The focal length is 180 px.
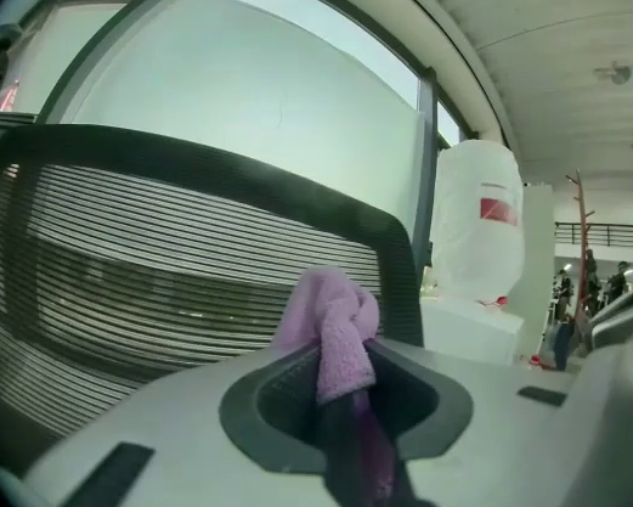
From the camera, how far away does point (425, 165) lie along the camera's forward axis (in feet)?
2.954

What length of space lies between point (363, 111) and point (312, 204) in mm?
941

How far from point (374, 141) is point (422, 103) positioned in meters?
0.666

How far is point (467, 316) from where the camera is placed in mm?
318

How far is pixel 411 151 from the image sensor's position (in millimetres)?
933

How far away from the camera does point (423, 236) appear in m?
0.910

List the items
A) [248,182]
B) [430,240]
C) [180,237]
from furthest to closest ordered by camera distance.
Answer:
[430,240]
[248,182]
[180,237]

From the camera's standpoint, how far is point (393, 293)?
0.156 metres

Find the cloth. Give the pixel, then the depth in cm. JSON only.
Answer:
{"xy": [332, 328], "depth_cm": 9.7}

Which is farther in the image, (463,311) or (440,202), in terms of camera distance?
(440,202)

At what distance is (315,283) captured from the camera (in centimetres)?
12.1

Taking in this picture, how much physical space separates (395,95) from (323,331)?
1348mm

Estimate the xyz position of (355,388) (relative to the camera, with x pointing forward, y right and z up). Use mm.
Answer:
(80, 18, -69)

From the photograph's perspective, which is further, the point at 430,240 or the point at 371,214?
the point at 430,240

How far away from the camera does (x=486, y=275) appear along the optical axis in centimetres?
34.1

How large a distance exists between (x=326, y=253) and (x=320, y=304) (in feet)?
0.171

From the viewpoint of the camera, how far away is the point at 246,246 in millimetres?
135

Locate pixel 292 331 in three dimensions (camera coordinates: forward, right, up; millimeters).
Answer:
(113, -16, -50)
